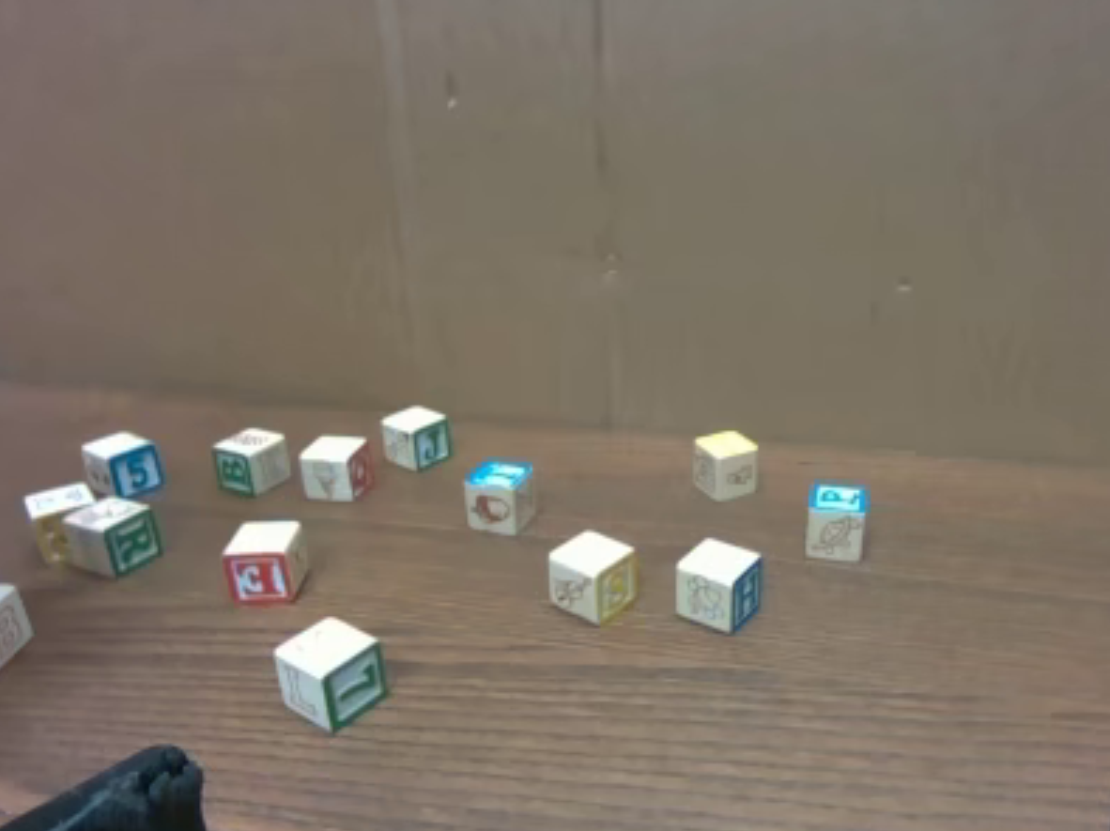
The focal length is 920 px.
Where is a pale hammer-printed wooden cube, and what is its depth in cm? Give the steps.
Position in the image: (331, 660)
Edge pixels: (285, 702), (379, 645)
Apparent span = sqrt((379 - 285)^2 + (702 - 645)^2) = 110 px
True span: about 4.5 cm
Depth = focal length * true span / apparent span = 920 * 4.5 / 110 = 37.6 cm
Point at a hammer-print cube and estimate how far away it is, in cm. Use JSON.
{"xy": [122, 466], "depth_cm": 54.3}
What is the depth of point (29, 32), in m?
0.624
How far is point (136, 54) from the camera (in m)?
0.615
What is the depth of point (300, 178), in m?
0.629
